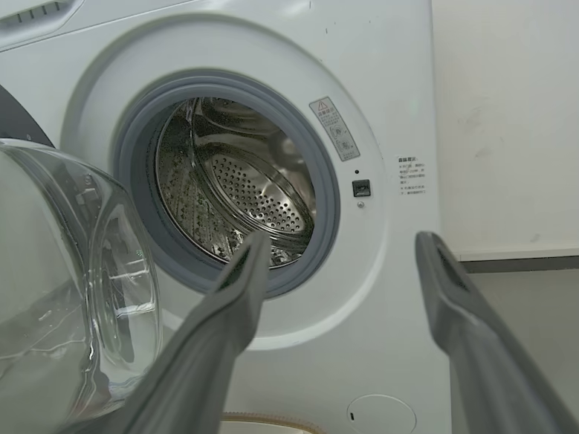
I'd like the distance from the camera to point (x=490, y=196). Give it in millimetres.
949 mm
In the actual world, point (x=67, y=189) is how far from point (x=233, y=159)? Give it in millimetres.
540 mm
In this picture, how far from the camera is point (x=140, y=311)? Give it in millimetres.
427 mm
Is point (x=27, y=177) further away from the camera than point (x=227, y=356)? True or false?
True
At what distance from the camera does point (x=233, y=159) appear? Give it in millimetres.
907 mm
From this vantage point, how far off is point (x=67, y=189)? Give it in millimetres.
386 mm
